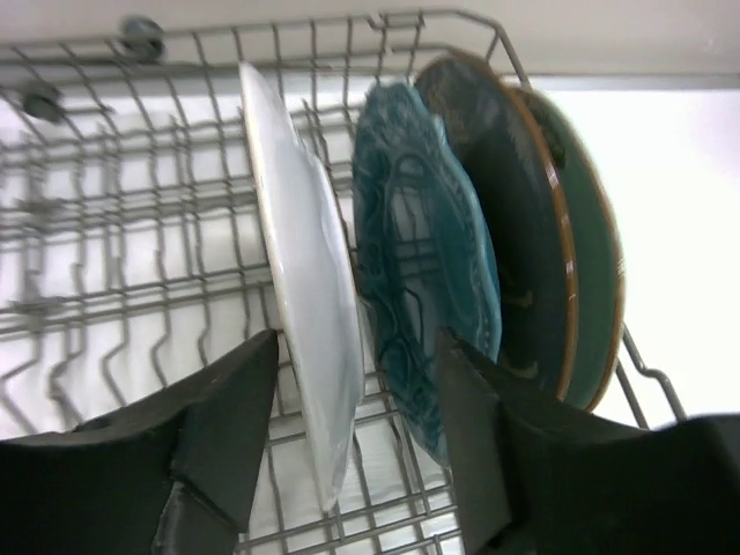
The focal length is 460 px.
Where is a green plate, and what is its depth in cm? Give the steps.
Pixel: (590, 256)
Endpoints: (553, 104), (605, 389)
Size in the image = sqrt((605 - 553)**2 + (389 - 104)**2) = 290 px
Real size ~ 11.9 cm
Distance from the camera = focal length * real size / size in the image = 460 * 11.9 / 290 = 18.9 cm
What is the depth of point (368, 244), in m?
0.33
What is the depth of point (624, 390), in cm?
33.0
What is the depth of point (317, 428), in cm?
14.6
